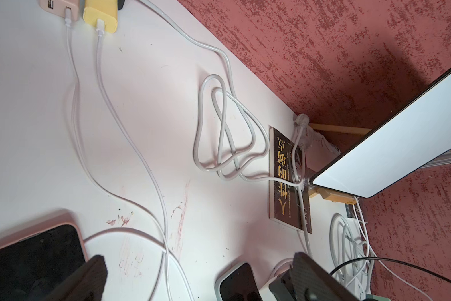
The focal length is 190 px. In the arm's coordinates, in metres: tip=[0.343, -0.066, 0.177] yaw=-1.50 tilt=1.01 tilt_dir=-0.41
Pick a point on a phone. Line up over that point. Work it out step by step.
Phone: pixel (21, 271)
Going straight down, the gripper lands at: (112, 247)
Error right in the picture ≈ -0.075 m
Error up in the picture ≈ -0.015 m
Picture right, in the arm's axes = (cos(yaw), sin(yaw)) = (cos(-1.50), sin(-1.50)) = (0.071, -0.997)
Picture up, in the arm's axes = (-sin(yaw), cos(yaw)) = (0.997, 0.071)
Move = error right × picture right + error up × picture up = -0.075 × (0.071, -0.997) + (-0.015) × (0.997, 0.071) = (-0.020, 0.074) m
New position = tip + move = (0.343, -0.066) + (-0.020, 0.074) = (0.323, 0.008) m
Distance to move = √((-0.020)² + 0.074²) = 0.077 m
Lined up to begin with (within 0.02 m)? 0.077 ≥ 0.02, so no
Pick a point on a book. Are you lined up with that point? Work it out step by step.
Book: pixel (283, 194)
Going straight down, the gripper lands at: (112, 247)
Error right in the picture ≈ 0.340 m
Error up in the picture ≈ 0.089 m
Picture right, in the arm's axes = (cos(yaw), sin(yaw)) = (cos(-1.50), sin(-1.50)) = (0.071, -0.997)
Picture up, in the arm's axes = (-sin(yaw), cos(yaw)) = (0.997, 0.071)
Move = error right × picture right + error up × picture up = 0.340 × (0.071, -0.997) + 0.089 × (0.997, 0.071) = (0.113, -0.333) m
New position = tip + move = (0.343, -0.066) + (0.113, -0.333) = (0.456, -0.399) m
Distance to move = √(0.113² + (-0.333)²) = 0.352 m
Lined up (within 0.02 m)? 0.352 ≥ 0.02, so no
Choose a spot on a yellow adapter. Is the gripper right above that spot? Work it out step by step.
Yellow adapter: pixel (101, 2)
Going straight down, the gripper lands at: (112, 247)
Error right in the picture ≈ -0.068 m
Error up in the picture ≈ 0.293 m
Picture right, in the arm's axes = (cos(yaw), sin(yaw)) = (cos(-1.50), sin(-1.50)) = (0.071, -0.997)
Picture up, in the arm's axes = (-sin(yaw), cos(yaw)) = (0.997, 0.071)
Move = error right × picture right + error up × picture up = -0.068 × (0.071, -0.997) + 0.293 × (0.997, 0.071) = (0.287, 0.089) m
New position = tip + move = (0.343, -0.066) + (0.287, 0.089) = (0.630, 0.023) m
Distance to move = √(0.287² + 0.089²) = 0.300 m
Lined up (within 0.02 m)? 0.300 ≥ 0.02, so no
